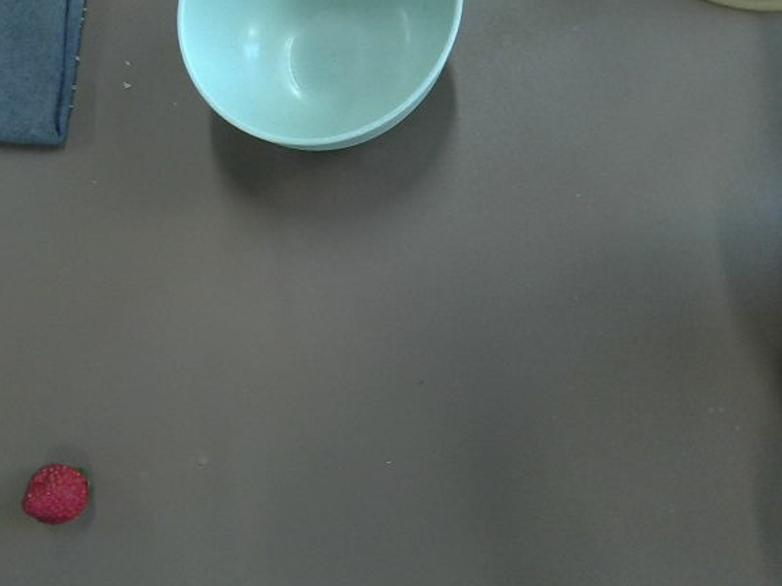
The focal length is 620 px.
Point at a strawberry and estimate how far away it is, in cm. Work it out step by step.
Pixel: (57, 492)
Edges: (28, 484), (85, 503)
Span in pixels = √((85 - 28)² + (503 - 484)²) = 60 px
True span ≈ 3.0 cm
Depth = focal length · true span / span in pixels = 620 · 3.0 / 60 = 31.0 cm
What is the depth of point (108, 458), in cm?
34.5
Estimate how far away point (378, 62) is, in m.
0.330
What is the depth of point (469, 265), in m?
0.321
